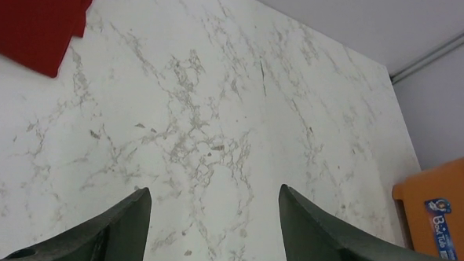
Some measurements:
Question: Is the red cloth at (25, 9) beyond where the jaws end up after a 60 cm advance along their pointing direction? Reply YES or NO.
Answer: NO

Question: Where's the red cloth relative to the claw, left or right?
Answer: Left

